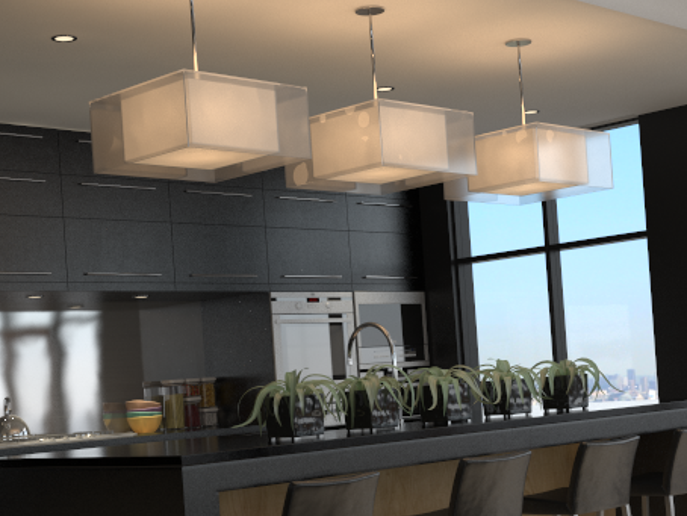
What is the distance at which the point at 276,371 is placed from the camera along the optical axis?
27.0ft

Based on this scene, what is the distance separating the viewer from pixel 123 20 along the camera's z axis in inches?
213

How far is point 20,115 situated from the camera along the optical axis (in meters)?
7.01

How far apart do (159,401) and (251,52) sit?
10.2 ft

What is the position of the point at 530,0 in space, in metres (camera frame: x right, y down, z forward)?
(0.76, -1.03, 5.47)

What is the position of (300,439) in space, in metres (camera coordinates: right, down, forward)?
(-0.14, 0.60, 4.41)

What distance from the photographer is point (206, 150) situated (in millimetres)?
4634

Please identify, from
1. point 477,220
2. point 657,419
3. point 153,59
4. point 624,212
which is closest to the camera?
point 657,419

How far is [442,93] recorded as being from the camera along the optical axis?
7101mm

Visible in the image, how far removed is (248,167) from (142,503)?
150 cm

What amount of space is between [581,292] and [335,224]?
1.65 meters

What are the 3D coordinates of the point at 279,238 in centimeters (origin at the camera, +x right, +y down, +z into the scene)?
(-40, -12, 838)

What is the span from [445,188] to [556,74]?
1170 millimetres

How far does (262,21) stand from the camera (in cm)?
554

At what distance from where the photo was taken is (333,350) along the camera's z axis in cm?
859

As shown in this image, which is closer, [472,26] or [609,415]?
[609,415]

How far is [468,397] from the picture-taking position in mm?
5102

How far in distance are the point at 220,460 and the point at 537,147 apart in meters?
2.37

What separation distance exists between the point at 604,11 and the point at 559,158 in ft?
2.09

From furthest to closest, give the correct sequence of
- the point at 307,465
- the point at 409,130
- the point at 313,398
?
the point at 409,130, the point at 313,398, the point at 307,465

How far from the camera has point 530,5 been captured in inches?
218

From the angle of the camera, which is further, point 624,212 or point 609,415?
point 624,212

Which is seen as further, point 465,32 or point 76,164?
point 76,164
